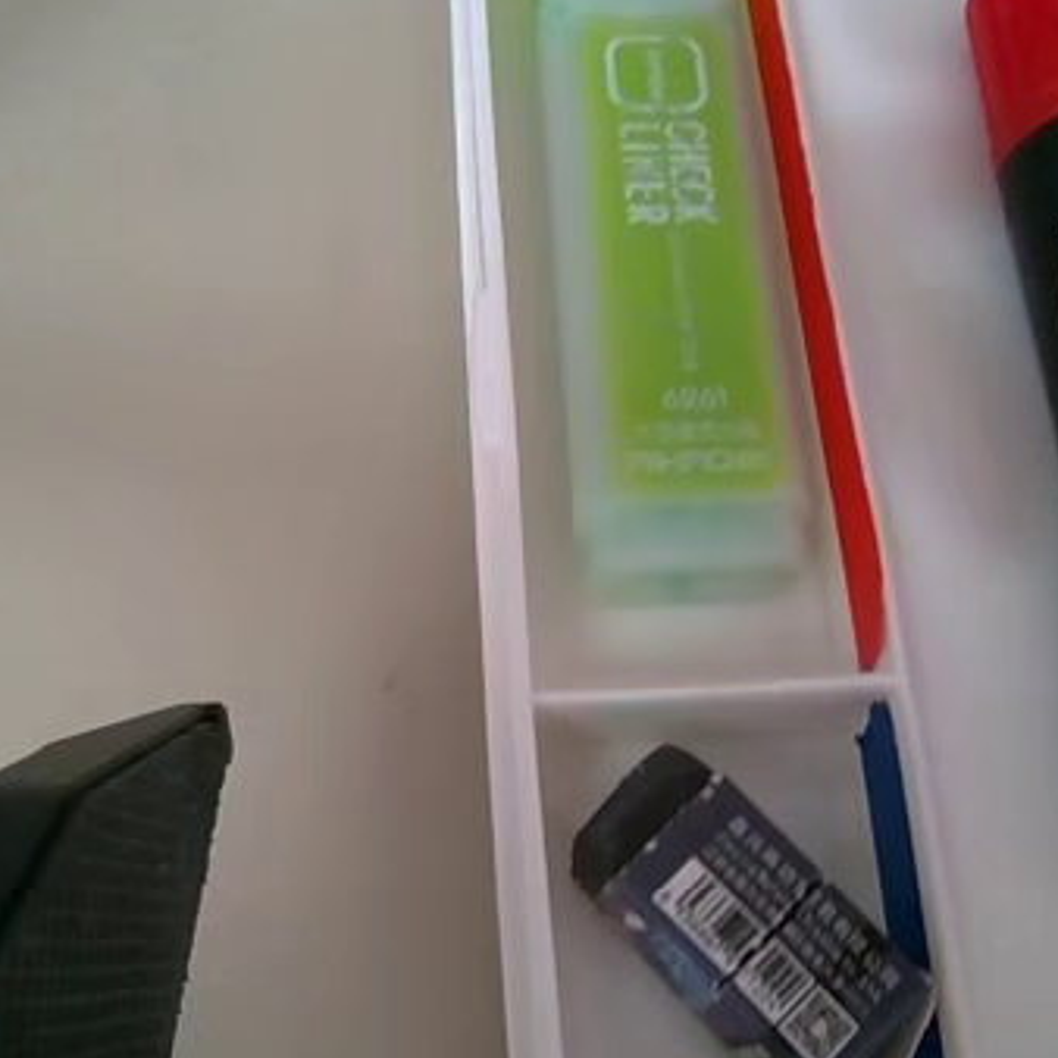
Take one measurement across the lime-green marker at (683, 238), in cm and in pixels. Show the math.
Physical size ≈ 2.5 cm
Edge pixels: (551, 248), (779, 231)
Size in the image = √((779 − 551)² + (248 − 231)²) = 229 px
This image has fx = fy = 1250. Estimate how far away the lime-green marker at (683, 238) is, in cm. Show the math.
Depth = focal length × physical size / size in the image = 1250 × 2.5 / 229 = 13.6 cm
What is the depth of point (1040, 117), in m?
0.141
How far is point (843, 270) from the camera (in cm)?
13.8
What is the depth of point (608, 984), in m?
0.112
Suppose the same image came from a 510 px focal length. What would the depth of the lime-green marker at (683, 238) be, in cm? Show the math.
Depth = focal length × physical size / size in the image = 510 × 2.5 / 229 = 5.6 cm
